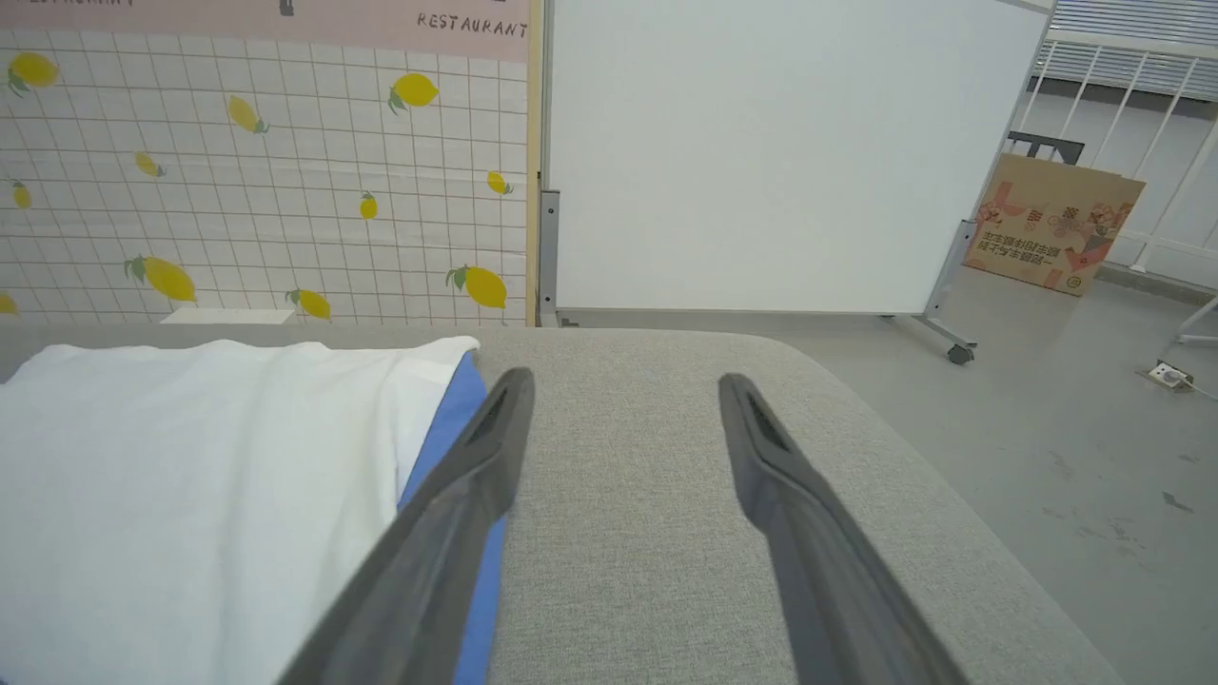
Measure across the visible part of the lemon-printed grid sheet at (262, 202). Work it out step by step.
Real size: about 47.6 cm
Opposite edges: (262, 307), (263, 41)
Apparent size = sqrt((263 - 262)^2 + (307 - 41)^2) = 266 px
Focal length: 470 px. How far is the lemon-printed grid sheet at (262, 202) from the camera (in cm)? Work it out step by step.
Depth = focal length * real size / apparent size = 470 * 47.6 / 266 = 84.1 cm
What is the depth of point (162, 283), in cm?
86.9
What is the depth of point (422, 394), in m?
0.321
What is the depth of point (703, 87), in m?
0.973
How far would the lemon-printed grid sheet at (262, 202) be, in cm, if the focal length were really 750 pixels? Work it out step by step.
Depth = focal length * real size / apparent size = 750 * 47.6 / 266 = 134.2 cm
